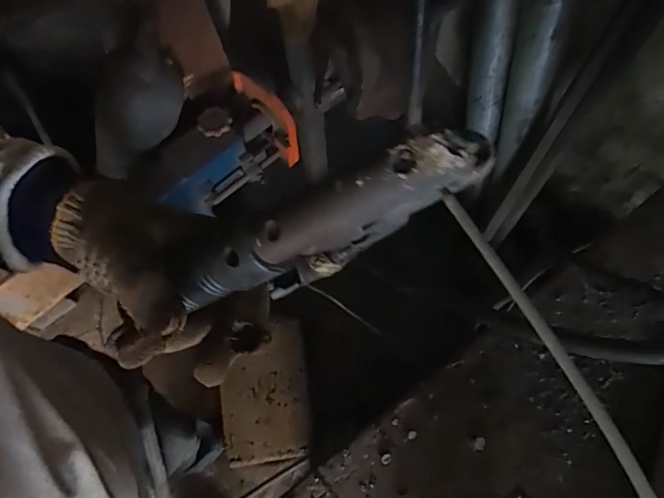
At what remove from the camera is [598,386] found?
0.336m

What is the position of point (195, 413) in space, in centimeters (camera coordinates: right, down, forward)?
(-29.2, 35.3, 102.0)

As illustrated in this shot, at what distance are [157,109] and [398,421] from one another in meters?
0.788

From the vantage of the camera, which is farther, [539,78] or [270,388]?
[270,388]

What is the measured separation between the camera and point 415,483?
309mm

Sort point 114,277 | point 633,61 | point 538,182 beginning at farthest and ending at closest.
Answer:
point 538,182 > point 633,61 > point 114,277

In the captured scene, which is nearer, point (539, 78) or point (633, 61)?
point (633, 61)

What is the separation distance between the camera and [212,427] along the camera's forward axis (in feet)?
3.408

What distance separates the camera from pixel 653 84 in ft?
2.623

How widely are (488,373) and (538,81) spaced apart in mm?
758

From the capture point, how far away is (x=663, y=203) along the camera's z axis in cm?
38.3

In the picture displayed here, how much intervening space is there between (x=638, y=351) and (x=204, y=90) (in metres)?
0.975

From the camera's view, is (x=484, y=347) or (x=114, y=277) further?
(x=484, y=347)

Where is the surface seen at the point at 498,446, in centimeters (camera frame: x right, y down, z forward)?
(11.1, 13.2, 31.8)

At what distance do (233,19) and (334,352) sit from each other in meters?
0.809

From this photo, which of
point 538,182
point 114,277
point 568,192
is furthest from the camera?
point 568,192

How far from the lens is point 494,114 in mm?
1013

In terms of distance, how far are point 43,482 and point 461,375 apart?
25.5 cm

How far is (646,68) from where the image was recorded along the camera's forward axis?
77.5 centimetres

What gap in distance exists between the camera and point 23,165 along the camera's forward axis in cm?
29.7

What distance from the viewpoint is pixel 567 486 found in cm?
31.3

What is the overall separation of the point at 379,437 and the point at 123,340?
0.175 meters

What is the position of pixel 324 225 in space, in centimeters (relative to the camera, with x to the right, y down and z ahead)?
(-0.3, -1.0, 20.1)
